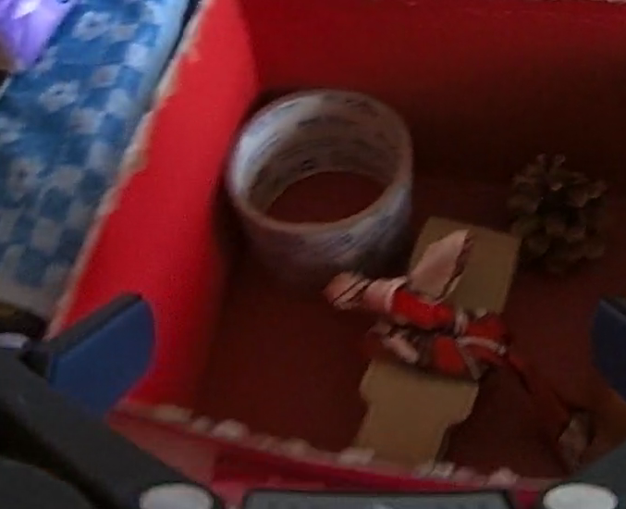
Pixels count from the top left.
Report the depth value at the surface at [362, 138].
I'd say 0.335 m.

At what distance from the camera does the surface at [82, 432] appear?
Approximately 0.079 m.

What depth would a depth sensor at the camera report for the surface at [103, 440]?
0.077 m or so.

